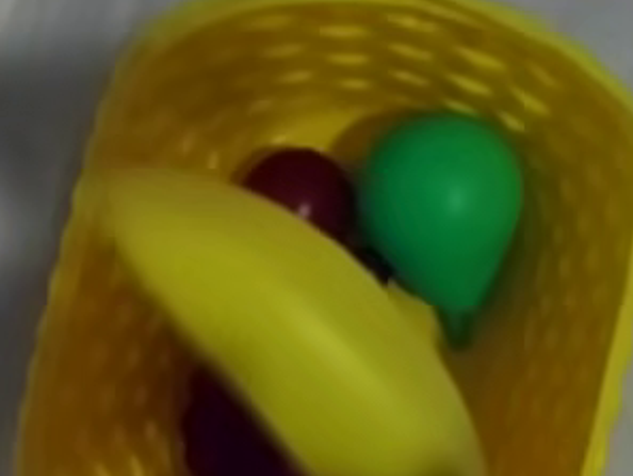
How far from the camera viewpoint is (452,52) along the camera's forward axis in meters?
0.293

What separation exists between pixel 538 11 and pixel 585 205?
133mm

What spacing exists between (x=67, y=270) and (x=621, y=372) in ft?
0.624

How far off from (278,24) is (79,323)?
12.5 centimetres

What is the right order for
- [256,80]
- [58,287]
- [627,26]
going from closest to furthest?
[58,287]
[256,80]
[627,26]

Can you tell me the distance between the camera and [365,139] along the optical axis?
1.108 feet

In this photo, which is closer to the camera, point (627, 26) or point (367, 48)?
point (367, 48)

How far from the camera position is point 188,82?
0.300m

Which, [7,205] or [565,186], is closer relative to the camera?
[565,186]

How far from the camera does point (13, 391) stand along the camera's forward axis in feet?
1.283

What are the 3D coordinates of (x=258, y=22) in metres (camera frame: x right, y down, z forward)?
(-0.021, -0.077, 0.287)

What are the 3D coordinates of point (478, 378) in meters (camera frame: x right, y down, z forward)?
(0.065, 0.056, 0.322)

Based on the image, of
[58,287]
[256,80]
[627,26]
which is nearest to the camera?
[58,287]

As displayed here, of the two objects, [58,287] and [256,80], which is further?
[256,80]

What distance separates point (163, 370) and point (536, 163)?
0.550 ft

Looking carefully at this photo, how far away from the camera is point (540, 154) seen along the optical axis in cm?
31.5

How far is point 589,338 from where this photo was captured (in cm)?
27.4

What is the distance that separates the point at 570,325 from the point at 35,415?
19.1 centimetres

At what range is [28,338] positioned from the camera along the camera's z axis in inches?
15.46

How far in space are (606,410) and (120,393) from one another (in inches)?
6.85

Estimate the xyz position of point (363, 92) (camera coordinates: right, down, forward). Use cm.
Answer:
(1.8, -5.8, 32.8)

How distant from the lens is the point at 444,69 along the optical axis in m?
0.304

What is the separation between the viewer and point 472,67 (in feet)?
0.972
